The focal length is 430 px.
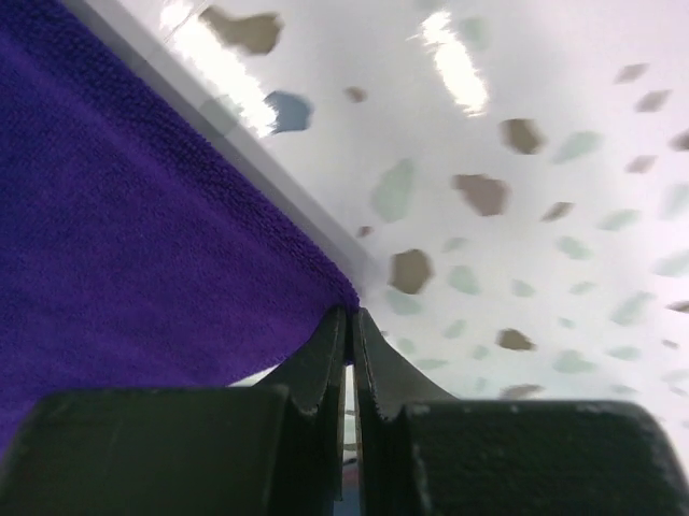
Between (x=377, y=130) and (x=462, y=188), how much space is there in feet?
0.109

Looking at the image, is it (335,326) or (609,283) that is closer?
(335,326)

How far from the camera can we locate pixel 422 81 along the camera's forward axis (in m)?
0.112

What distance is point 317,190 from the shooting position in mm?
132

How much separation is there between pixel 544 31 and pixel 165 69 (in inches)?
3.80

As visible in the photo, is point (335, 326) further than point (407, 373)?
Yes

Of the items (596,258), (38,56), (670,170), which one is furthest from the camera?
(596,258)

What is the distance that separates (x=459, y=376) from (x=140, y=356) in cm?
14.4

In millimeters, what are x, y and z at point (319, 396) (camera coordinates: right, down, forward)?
(-6, 23, 73)

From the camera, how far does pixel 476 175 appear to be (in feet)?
0.426

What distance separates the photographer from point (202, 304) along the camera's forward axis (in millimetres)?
162

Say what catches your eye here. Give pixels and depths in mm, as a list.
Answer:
- towel [120, 247]: 149 mm

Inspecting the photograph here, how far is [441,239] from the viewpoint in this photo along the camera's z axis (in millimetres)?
145

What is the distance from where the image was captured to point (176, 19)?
3.99 inches

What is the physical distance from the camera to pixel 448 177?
130 millimetres

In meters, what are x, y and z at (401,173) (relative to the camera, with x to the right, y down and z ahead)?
(0.015, -0.028, 0.129)

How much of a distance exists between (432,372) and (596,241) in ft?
0.291

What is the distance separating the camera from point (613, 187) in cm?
13.3
